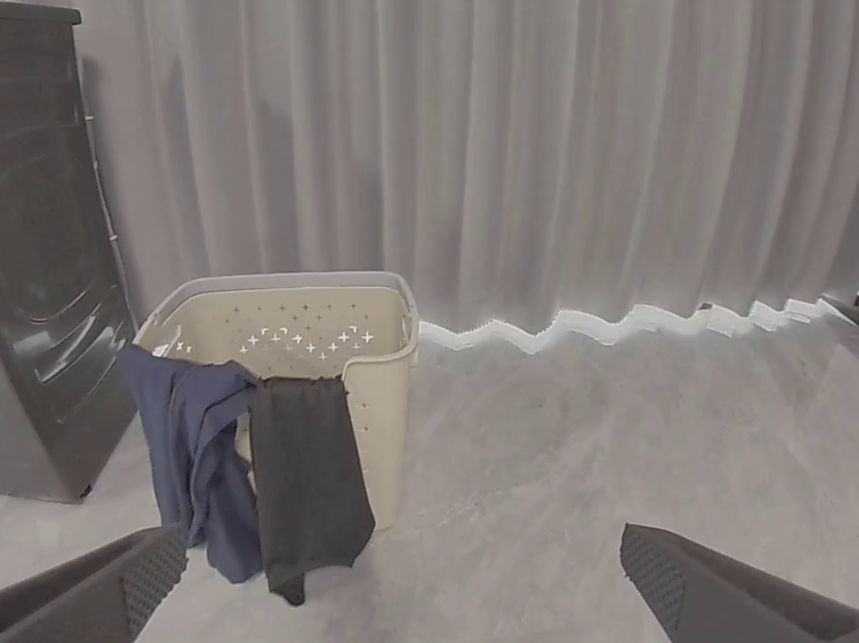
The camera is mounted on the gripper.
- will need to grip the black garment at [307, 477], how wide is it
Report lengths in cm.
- 14.1 centimeters
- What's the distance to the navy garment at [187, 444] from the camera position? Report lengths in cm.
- 52.6 centimeters
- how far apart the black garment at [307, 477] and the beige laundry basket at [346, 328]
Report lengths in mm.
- 294 millimeters
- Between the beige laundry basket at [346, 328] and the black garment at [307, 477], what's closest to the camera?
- the black garment
